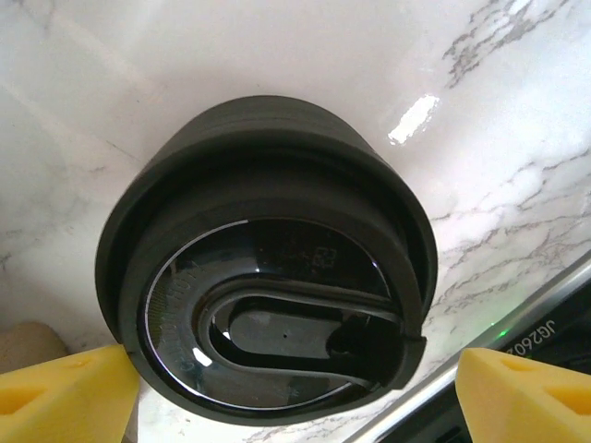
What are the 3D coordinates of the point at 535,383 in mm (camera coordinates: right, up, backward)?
(47, -31, -70)

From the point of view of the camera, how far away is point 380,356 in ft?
0.291

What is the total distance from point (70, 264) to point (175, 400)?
0.078 metres

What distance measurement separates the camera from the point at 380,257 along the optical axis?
0.252ft

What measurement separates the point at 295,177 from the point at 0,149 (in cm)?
10.8

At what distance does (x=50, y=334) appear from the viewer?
0.149 m

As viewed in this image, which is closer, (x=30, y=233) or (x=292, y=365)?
(x=292, y=365)

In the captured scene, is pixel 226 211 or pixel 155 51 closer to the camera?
pixel 226 211

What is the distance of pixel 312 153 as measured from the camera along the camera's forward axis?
0.081m

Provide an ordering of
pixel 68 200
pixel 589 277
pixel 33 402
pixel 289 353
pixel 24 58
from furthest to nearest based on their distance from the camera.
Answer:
pixel 589 277 → pixel 68 200 → pixel 24 58 → pixel 289 353 → pixel 33 402

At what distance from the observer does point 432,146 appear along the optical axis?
128mm

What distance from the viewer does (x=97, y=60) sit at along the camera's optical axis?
109mm

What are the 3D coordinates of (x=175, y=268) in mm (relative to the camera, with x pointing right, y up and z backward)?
(-25, -9, -77)

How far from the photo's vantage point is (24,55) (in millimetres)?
108

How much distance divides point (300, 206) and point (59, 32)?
0.094 metres

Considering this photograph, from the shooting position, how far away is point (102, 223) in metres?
0.133

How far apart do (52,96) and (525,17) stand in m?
0.149
